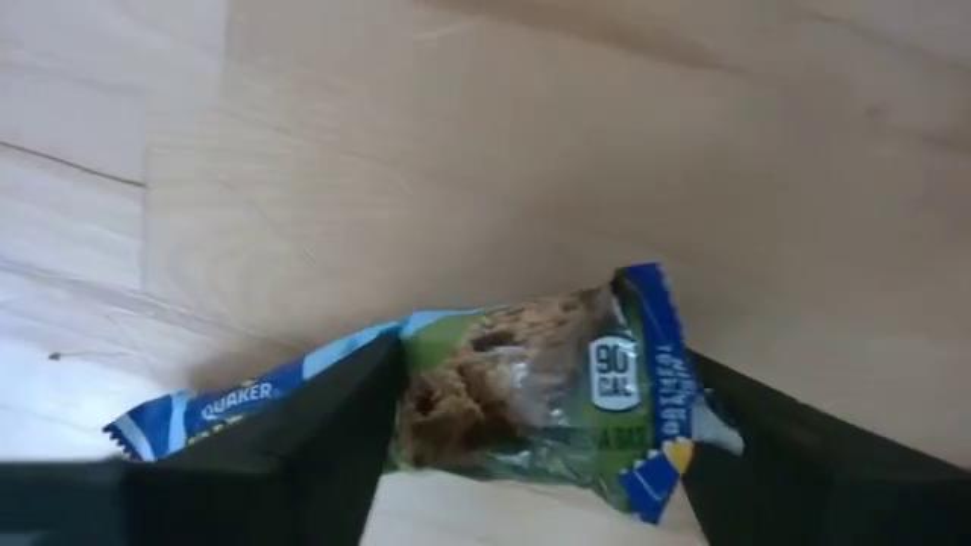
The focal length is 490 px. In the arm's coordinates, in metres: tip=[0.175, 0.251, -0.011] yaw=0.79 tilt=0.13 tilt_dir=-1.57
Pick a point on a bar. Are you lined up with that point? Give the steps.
Bar: pixel (516, 398)
Spot straight below the gripper: (531, 357)
Error right in the picture ≈ -0.003 m
Error up in the picture ≈ 0.013 m (measured parallel to the ground, though from here the point appears below the landing spot)
Picture right, in the arm's axes = (cos(yaw), sin(yaw)) = (cos(0.79), sin(0.79)) = (0.704, 0.710)
Picture up, in the arm's axes = (-sin(yaw), cos(yaw)) = (-0.710, 0.704)
Move = error right · picture right + error up · picture up = -0.003 · (0.704, 0.710) + 0.013 · (-0.710, 0.704) = (-0.011, 0.007) m
Target = tip + move = (0.175, 0.251) + (-0.011, 0.007) = (0.164, 0.258) m
Length of the move = √((-0.011)² + 0.007²) = 0.013 m
Lined up (within 0.02 m)? 0.013 < 0.02, so yes
